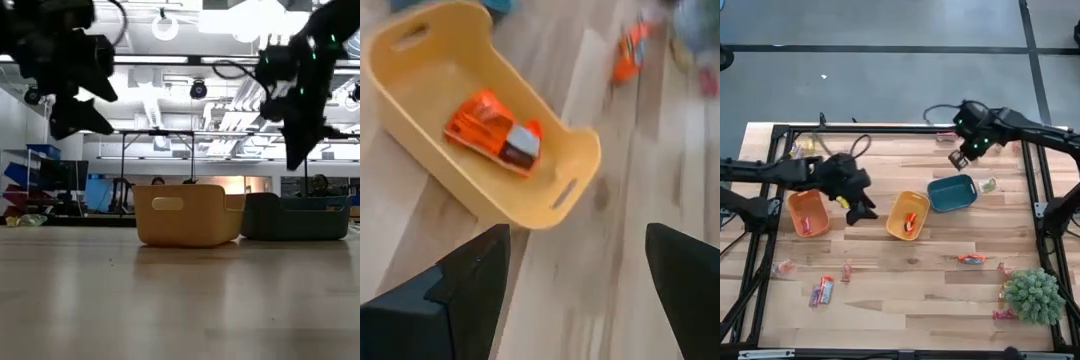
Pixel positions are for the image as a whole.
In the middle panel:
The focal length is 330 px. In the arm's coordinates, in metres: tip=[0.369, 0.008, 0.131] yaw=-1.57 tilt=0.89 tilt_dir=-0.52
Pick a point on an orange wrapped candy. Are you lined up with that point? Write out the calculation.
Orange wrapped candy: pixel (495, 135)
Where the gripper would land if lowered vertically: (461, 279)
Gap right in the picture ≈ 0.005 m
Gap up in the picture ≈ 0.098 m
Picture right, in the arm's axes = (cos(yaw), sin(yaw)) = (cos(-1.57), sin(-1.57)) = (0.001, -1.000)
Picture up, in the arm's axes = (-sin(yaw), cos(yaw)) = (1.000, 0.001)
Move = gap right · picture right + gap up · picture up = 0.005 · (0.001, -1.000) + 0.098 · (1.000, 0.001) = (0.098, -0.005) m
Target = tip + move = (0.369, 0.008) + (0.098, -0.005) = (0.467, 0.003) m
Length of the move = √(0.098² + (-0.005)²) = 0.098 m
Lined up (within 0.02 m)? 0.098 ≥ 0.02, so no
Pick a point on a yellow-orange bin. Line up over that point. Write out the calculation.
Yellow-orange bin: pixel (421, 74)
Where the gripper would land if lowered vertically: (461, 279)
Gap right in the picture ≈ -0.050 m
Gap up in the picture ≈ 0.142 m
Picture right, in the arm's axes = (cos(yaw), sin(yaw)) = (cos(-1.57), sin(-1.57)) = (0.001, -1.000)
Picture up, in the arm's axes = (-sin(yaw), cos(yaw)) = (1.000, 0.001)
Move = gap right · picture right + gap up · picture up = -0.050 · (0.001, -1.000) + 0.142 · (1.000, 0.001) = (0.142, 0.050) m
Target = tip + move = (0.369, 0.008) + (0.142, 0.050) = (0.511, 0.058) m
Length of the move = √(0.142² + 0.050²) = 0.151 m
Lined up already (within 0.02 m)? 0.151 ≥ 0.02, so no
